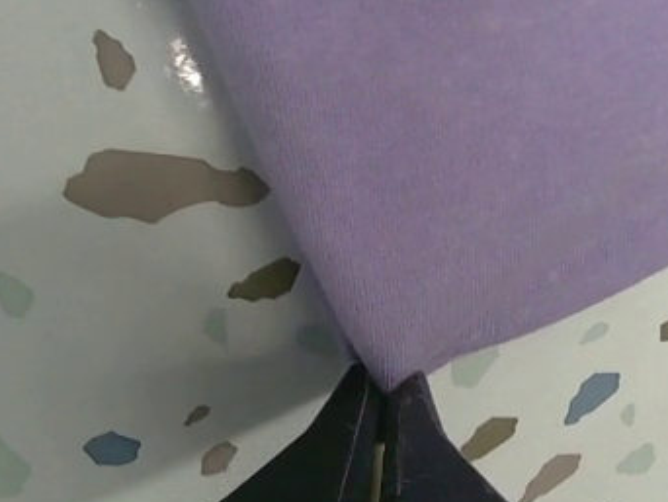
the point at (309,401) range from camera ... 0.156 meters.
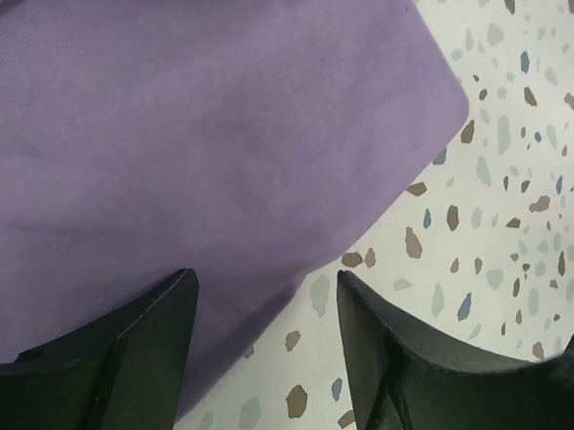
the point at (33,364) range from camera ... 0.063 meters.
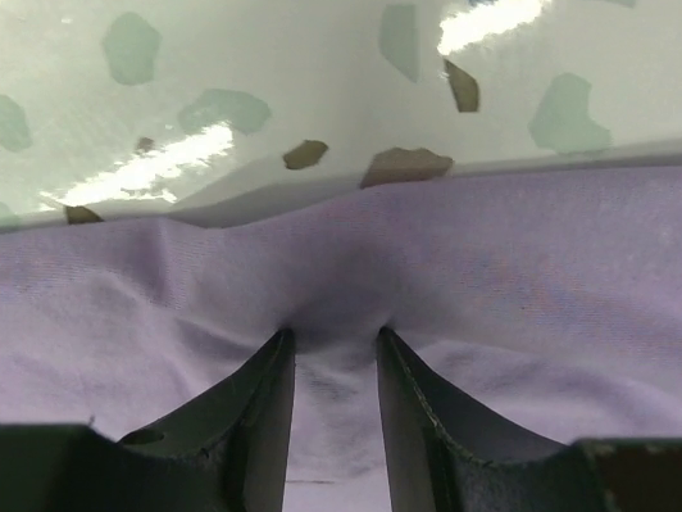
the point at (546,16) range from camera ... 0.097 meters.
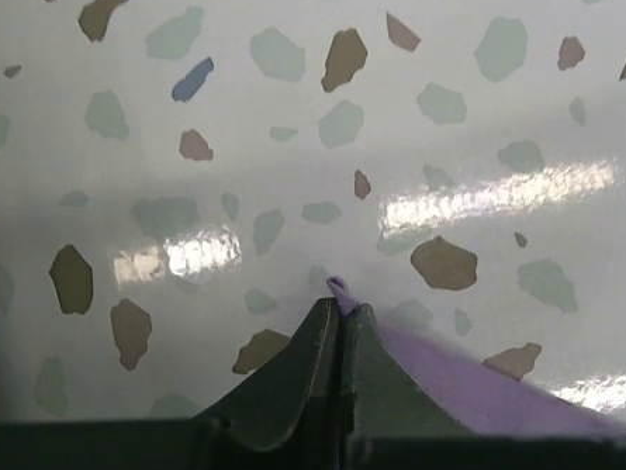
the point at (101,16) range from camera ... 0.171 meters.
